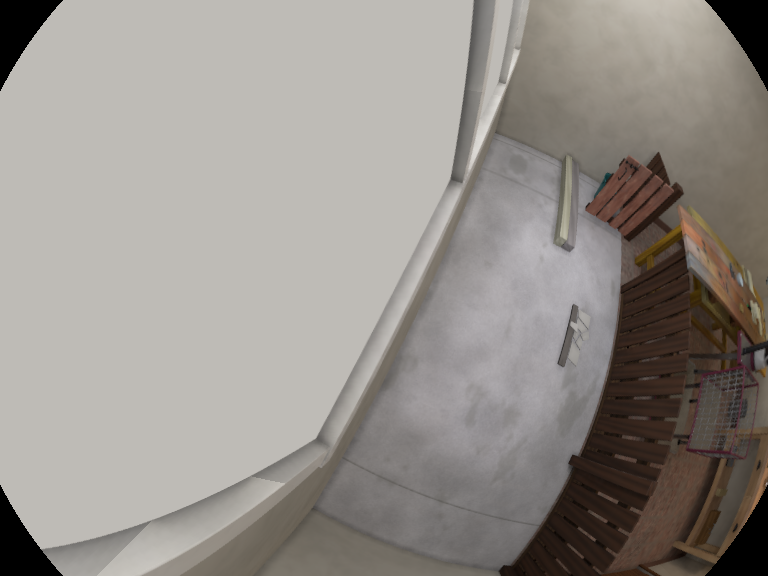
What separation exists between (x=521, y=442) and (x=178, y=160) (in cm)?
177.1

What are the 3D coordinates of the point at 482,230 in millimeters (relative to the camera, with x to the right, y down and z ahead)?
(694, -405, 1713)

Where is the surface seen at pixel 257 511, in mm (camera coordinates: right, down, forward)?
(-136, 241, 183)

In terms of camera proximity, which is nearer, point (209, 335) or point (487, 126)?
point (209, 335)

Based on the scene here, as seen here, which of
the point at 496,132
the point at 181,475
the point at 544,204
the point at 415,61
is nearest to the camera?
the point at 181,475

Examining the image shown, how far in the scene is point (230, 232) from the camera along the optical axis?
0.106 meters

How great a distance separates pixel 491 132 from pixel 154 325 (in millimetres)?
2091

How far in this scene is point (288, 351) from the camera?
8.35 inches

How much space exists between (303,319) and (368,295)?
0.167 metres

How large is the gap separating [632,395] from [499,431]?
0.880m

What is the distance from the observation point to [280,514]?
464 mm

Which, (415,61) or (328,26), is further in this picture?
(415,61)

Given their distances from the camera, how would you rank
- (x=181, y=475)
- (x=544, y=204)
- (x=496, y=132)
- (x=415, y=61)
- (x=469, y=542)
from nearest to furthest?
(x=181, y=475) → (x=415, y=61) → (x=469, y=542) → (x=544, y=204) → (x=496, y=132)

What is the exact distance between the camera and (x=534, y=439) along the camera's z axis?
48.07 inches

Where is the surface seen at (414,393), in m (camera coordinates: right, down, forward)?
(0.175, 0.605, 1.403)

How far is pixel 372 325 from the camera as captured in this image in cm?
48.7

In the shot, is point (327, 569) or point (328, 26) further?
point (327, 569)

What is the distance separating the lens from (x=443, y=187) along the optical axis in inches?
22.81

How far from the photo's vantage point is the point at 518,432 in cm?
125.3

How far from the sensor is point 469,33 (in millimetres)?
255

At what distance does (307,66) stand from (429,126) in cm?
25.1

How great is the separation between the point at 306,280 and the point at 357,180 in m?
0.091

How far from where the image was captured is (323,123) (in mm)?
128
